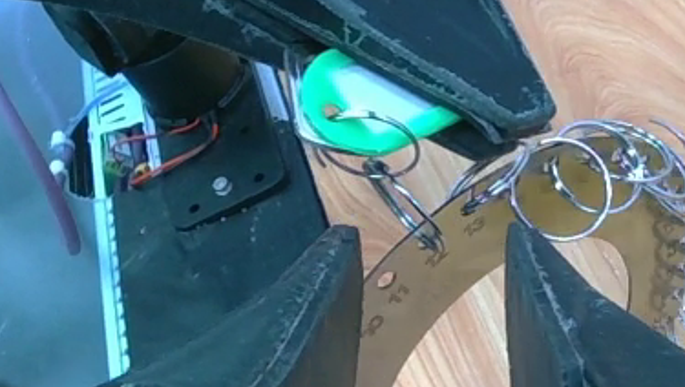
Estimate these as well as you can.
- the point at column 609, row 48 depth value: 424 mm.
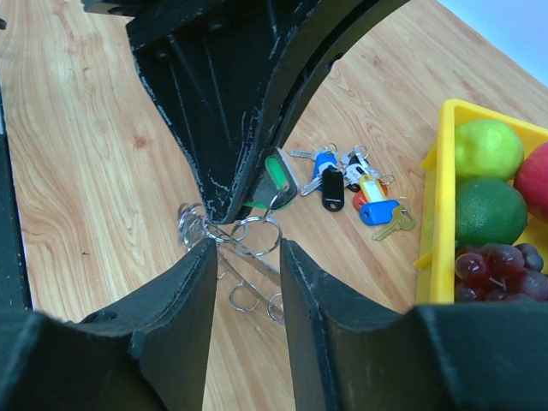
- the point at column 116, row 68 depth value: 413 mm.
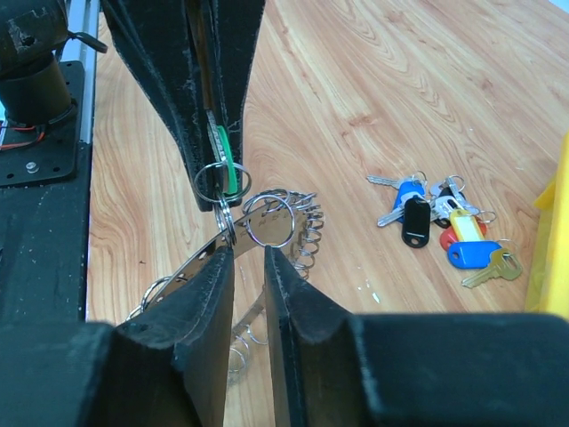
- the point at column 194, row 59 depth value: 104 mm.
